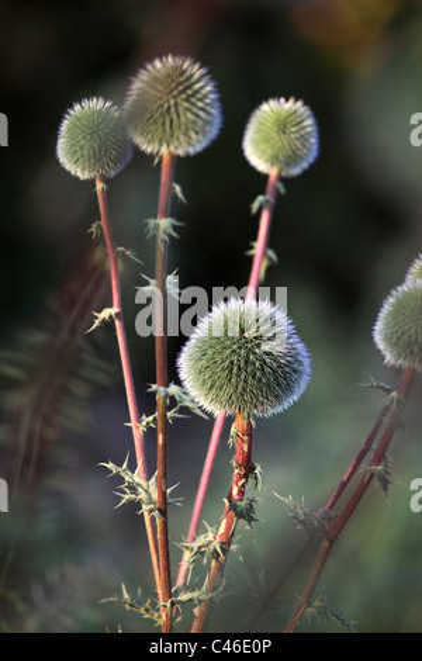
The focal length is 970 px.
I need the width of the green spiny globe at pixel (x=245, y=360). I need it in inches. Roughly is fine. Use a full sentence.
The breadth of the green spiny globe at pixel (x=245, y=360) is about 2 inches.

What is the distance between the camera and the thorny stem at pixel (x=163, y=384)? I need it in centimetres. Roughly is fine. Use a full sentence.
The depth of the thorny stem at pixel (x=163, y=384) is 33 centimetres.

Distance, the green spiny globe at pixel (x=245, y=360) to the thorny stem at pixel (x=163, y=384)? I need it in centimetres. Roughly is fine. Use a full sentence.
The distance separating the green spiny globe at pixel (x=245, y=360) and the thorny stem at pixel (x=163, y=384) is roughly 3 centimetres.

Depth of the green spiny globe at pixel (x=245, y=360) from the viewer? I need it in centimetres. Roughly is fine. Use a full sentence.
From where the picture was taken, the green spiny globe at pixel (x=245, y=360) is about 34 centimetres away.

